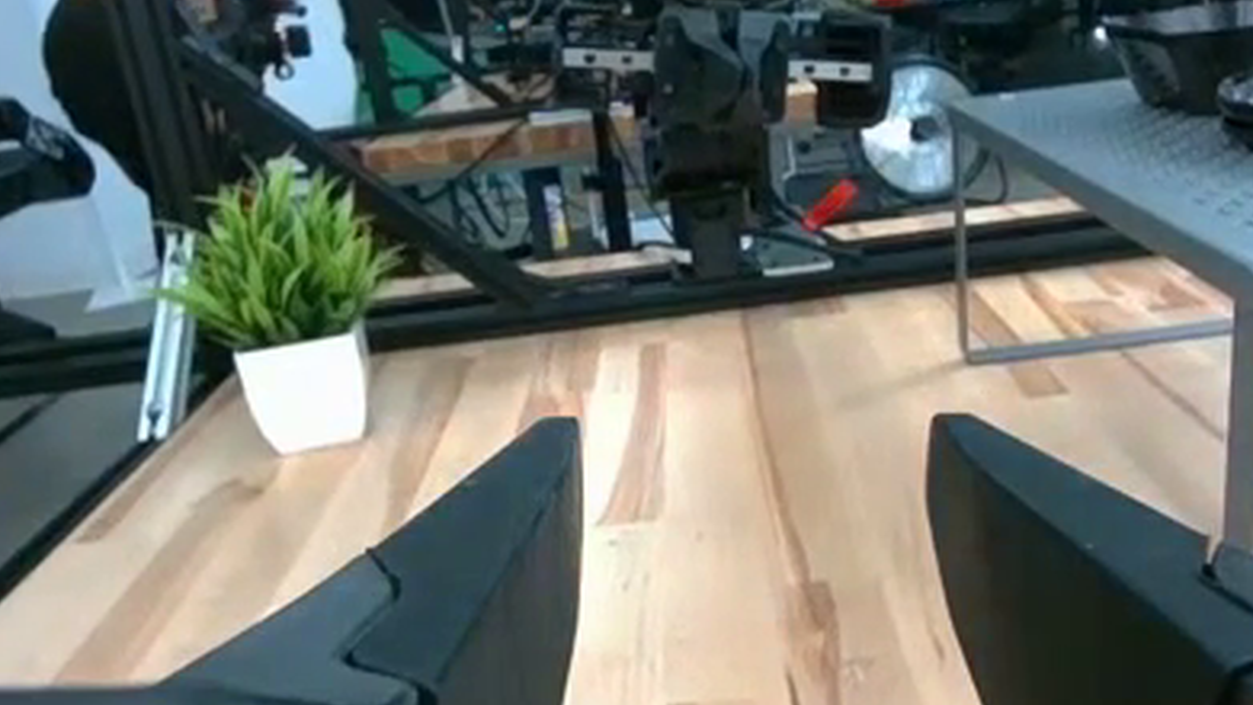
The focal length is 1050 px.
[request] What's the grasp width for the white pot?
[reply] Approximately 6.8cm.
